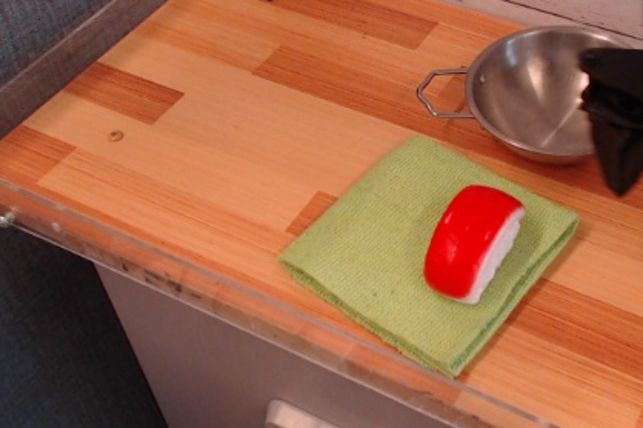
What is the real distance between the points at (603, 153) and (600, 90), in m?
0.029
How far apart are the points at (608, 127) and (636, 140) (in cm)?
2.5
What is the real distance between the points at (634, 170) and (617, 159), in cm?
2.4
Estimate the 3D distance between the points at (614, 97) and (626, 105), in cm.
0.7
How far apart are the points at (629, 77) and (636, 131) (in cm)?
3.5
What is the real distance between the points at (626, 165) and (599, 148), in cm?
1.6
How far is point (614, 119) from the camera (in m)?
0.376
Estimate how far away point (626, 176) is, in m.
0.406
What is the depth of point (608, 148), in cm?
38.9
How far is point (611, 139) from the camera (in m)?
0.383
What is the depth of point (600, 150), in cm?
39.3
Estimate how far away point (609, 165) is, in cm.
39.8
